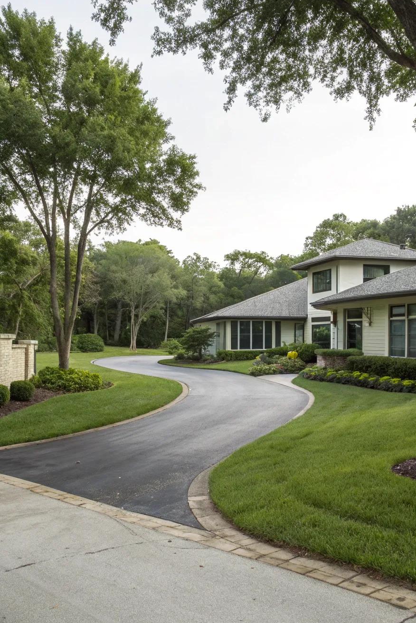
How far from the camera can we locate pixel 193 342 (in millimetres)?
32874

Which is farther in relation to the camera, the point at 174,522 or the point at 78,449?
the point at 78,449

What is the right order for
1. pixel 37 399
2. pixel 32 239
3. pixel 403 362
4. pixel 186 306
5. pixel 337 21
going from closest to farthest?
pixel 337 21 < pixel 37 399 < pixel 403 362 < pixel 32 239 < pixel 186 306

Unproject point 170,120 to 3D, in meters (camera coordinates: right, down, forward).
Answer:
(-1.41, -7.16, 18.22)

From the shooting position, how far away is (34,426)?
1134 cm

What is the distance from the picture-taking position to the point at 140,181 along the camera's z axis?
55.2 ft

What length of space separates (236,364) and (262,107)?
20.9m

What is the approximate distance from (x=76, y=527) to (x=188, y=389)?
1361cm

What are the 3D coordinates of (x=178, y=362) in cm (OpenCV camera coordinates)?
(-199, 344, 3328)

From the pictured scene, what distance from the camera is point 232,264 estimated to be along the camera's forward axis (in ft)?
224

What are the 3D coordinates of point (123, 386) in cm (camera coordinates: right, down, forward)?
(-296, 263, 1730)

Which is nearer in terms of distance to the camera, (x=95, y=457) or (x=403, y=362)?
(x=95, y=457)

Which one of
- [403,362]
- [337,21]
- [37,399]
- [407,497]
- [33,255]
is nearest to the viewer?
[407,497]

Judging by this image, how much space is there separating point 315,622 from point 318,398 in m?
12.3

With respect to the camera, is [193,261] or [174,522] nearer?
[174,522]

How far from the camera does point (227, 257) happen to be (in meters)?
68.4

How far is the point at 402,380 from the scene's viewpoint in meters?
16.4

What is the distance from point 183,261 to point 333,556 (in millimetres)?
62943

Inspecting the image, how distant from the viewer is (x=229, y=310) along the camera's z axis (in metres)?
34.4

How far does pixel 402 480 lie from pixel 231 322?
2819 centimetres

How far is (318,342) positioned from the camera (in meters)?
29.5

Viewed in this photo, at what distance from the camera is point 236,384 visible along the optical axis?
2007 centimetres

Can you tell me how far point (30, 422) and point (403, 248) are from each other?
23959mm
